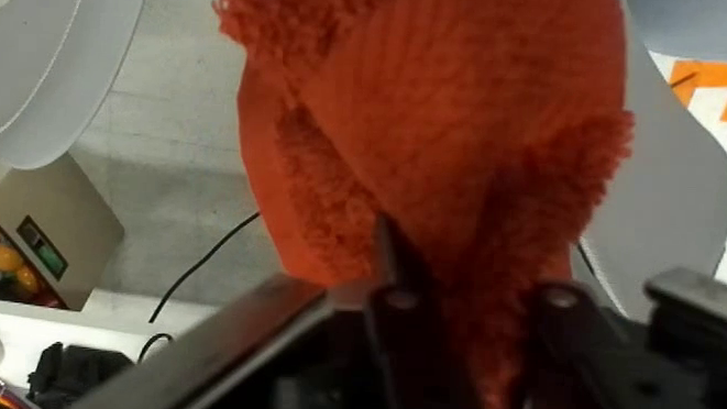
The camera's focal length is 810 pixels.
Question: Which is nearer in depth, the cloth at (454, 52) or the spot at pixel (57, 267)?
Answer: cloth at (454, 52)

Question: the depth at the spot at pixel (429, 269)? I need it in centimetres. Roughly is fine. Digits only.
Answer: 15

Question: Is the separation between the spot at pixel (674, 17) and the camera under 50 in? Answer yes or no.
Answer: Yes

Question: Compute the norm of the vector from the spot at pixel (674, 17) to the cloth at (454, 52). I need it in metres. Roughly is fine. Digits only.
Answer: 0.71

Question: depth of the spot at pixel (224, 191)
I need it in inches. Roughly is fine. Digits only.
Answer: 61

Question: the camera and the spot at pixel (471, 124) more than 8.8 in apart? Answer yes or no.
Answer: No

